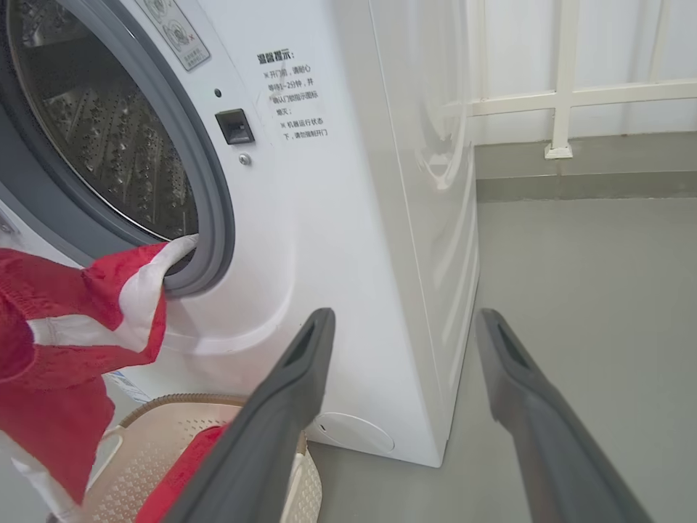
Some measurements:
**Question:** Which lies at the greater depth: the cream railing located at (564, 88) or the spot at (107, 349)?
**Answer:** the cream railing located at (564, 88)

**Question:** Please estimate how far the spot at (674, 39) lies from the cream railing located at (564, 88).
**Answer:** 25.7 centimeters

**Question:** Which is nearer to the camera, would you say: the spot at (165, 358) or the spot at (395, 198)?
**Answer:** the spot at (395, 198)

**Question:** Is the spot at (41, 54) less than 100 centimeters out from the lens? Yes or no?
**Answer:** yes

